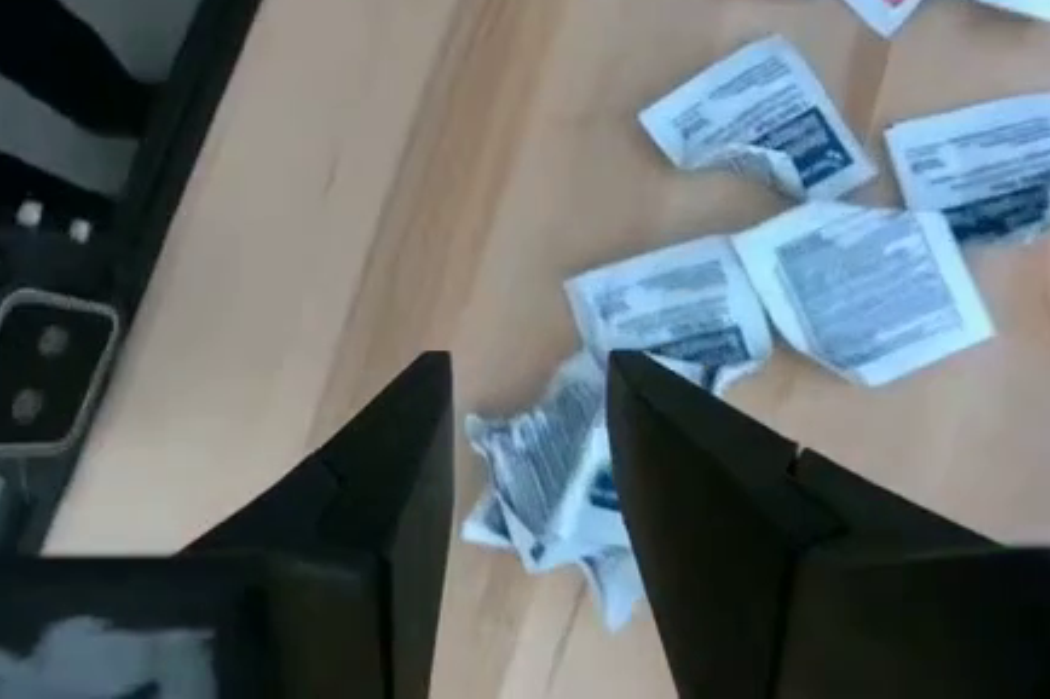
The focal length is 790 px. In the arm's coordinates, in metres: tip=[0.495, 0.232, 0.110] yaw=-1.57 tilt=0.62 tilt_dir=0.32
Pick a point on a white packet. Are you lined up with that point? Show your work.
White packet: pixel (860, 279)
Spot straight below the gripper: (597, 415)
Gap right in the image ≈ 0.068 m
Gap up in the image ≈ 0.035 m
Image right, in the arm's axes = (cos(yaw), sin(yaw)) = (cos(-1.57), sin(-1.57)) = (0.001, -1.000)
Image up, in the arm's axes = (-sin(yaw), cos(yaw)) = (1.000, 0.001)
Move = gap right × image right + gap up × image up = 0.068 × (0.001, -1.000) + 0.035 × (1.000, 0.001) = (0.035, -0.068) m
Target = tip + move = (0.495, 0.232) + (0.035, -0.068) = (0.530, 0.164) m
Distance to move = √(0.035² + (-0.068)²) = 0.076 m
Lined up (within 0.02 m)? 0.076 ≥ 0.02, so no
